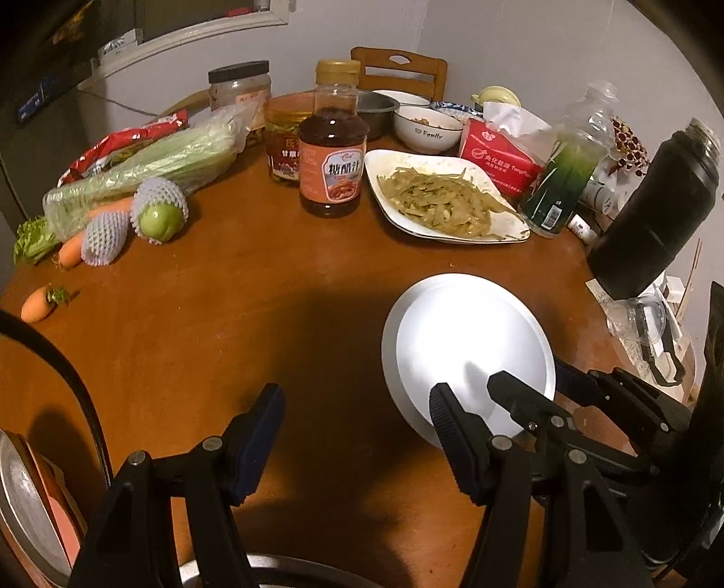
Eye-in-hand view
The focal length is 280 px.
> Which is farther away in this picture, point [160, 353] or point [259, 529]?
point [160, 353]
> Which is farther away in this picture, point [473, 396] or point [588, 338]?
point [588, 338]
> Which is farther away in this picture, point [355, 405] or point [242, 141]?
point [242, 141]
